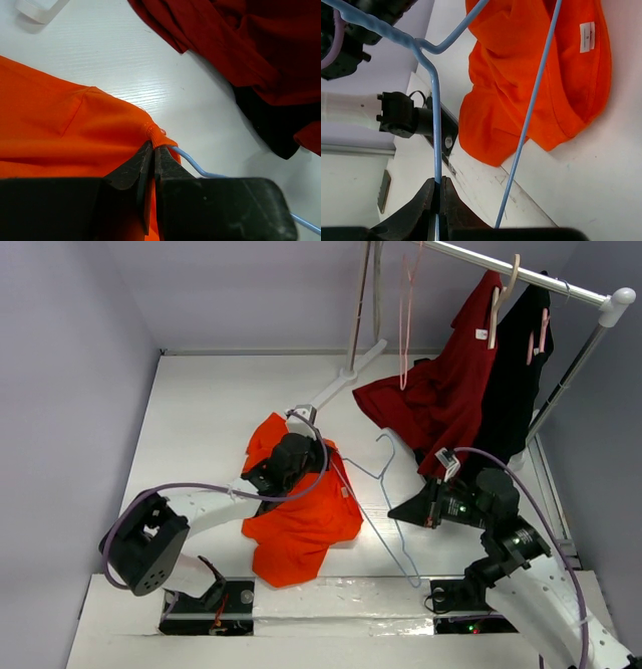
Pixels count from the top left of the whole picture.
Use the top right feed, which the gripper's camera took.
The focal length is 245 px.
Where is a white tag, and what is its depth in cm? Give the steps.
Pixel: (585, 37)
Endpoints: (587, 22), (587, 51)
Span in pixels = 51 − 22 = 29 px
Actual span ≈ 2.9 cm
Depth = focal length × actual span ÷ span in pixels = 245 × 2.9 ÷ 29 = 24.5 cm
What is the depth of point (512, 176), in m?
0.350
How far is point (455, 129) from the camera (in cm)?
52.1
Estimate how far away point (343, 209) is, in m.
1.049
